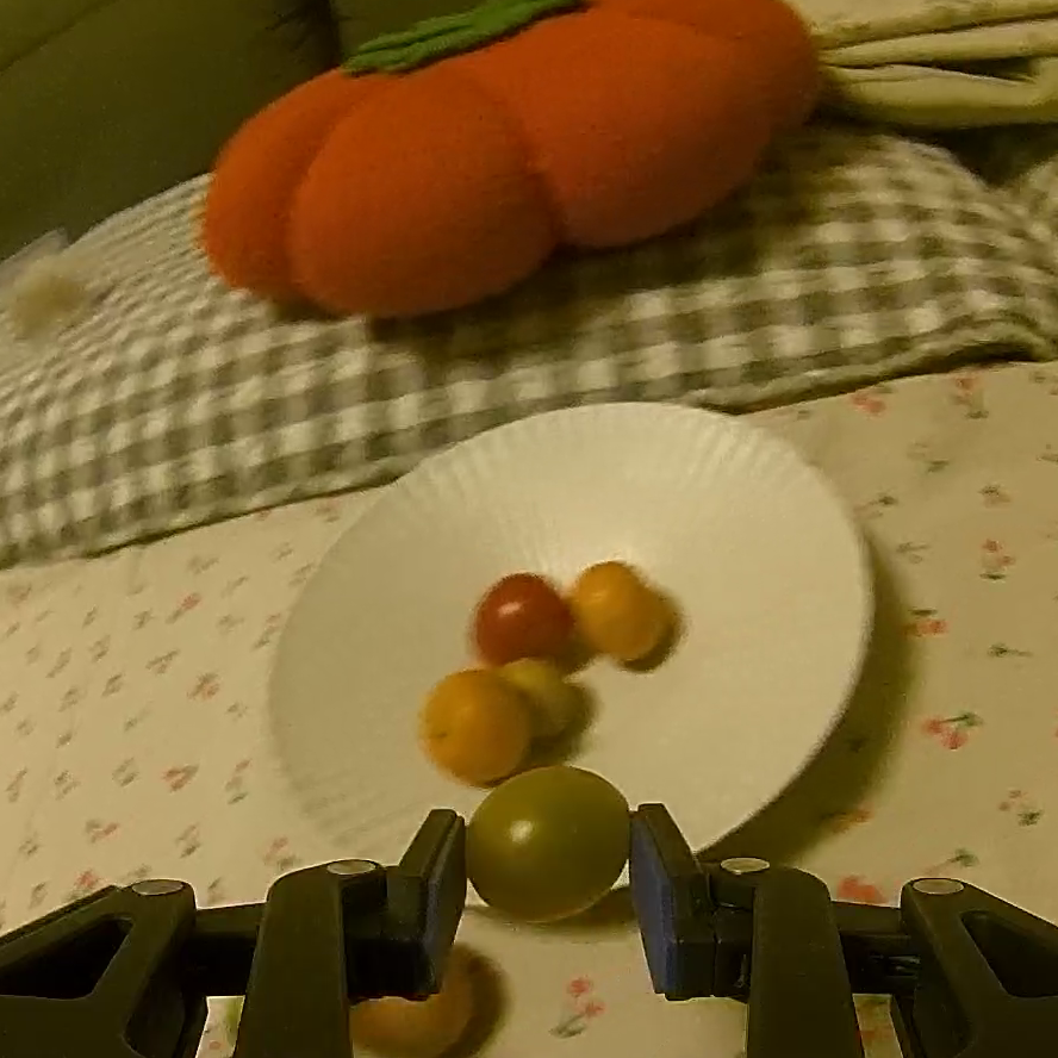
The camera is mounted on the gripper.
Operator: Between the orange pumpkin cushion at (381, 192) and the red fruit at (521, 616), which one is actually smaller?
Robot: red fruit
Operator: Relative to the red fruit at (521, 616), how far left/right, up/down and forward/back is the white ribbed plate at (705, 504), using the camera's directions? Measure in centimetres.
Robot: 6.7 right / 4.1 up / 1.9 forward
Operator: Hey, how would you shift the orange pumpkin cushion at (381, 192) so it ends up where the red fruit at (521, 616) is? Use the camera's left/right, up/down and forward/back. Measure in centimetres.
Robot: 6.5 right / 18.7 down / 5.2 back
